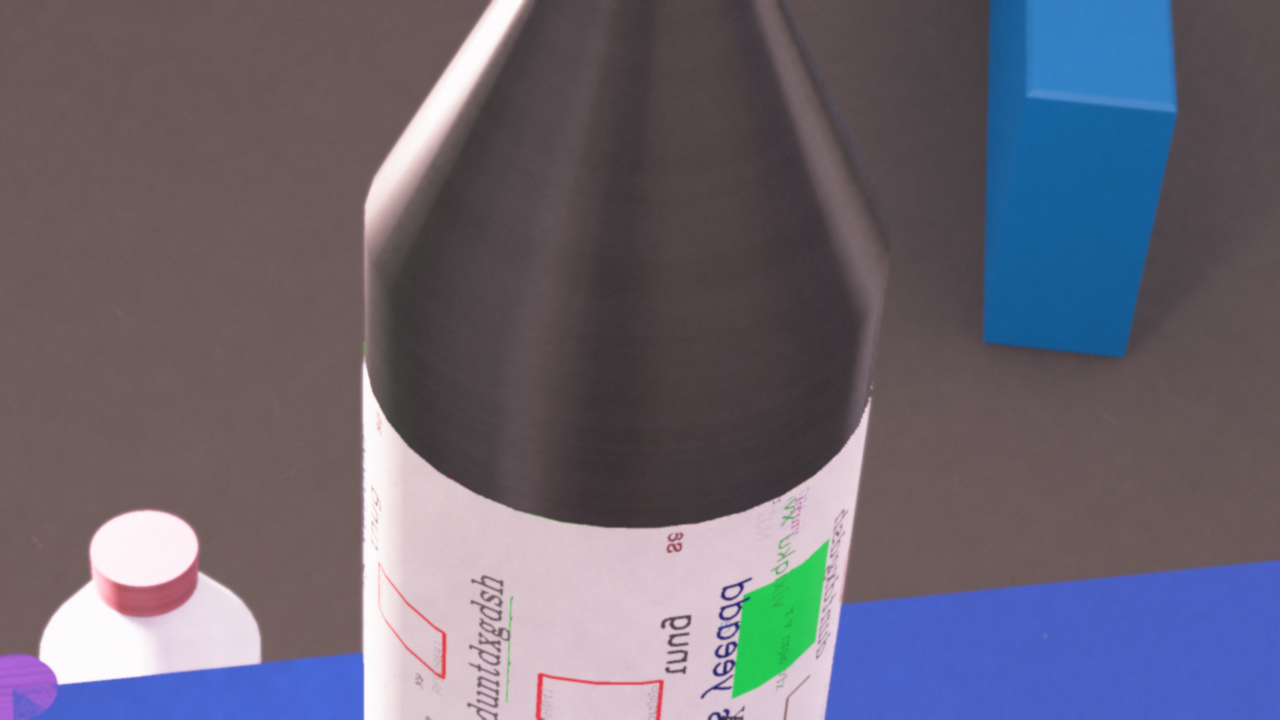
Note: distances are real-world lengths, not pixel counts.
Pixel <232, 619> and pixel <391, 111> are 5 feet apart.
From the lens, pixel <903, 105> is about 8 feet away.
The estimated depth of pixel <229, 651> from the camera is 3 feet.
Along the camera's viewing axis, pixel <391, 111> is 8 feet out.
